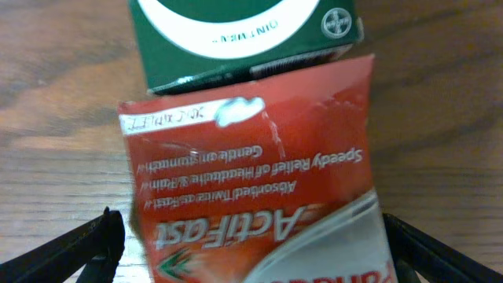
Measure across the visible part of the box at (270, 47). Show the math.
Real size ≈ 6.1 cm
Opposite edges: (139, 47), (350, 47)
Size in the image = 350 − 139 = 211 px
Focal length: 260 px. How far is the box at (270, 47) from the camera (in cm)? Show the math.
Depth = focal length × real size ÷ size in the image = 260 × 6.1 ÷ 211 = 7.5 cm
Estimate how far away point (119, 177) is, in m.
0.103
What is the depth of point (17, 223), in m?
0.107
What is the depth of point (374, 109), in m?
0.095
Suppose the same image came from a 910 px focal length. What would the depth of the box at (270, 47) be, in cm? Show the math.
Depth = focal length × real size ÷ size in the image = 910 × 6.1 ÷ 211 = 26.3 cm
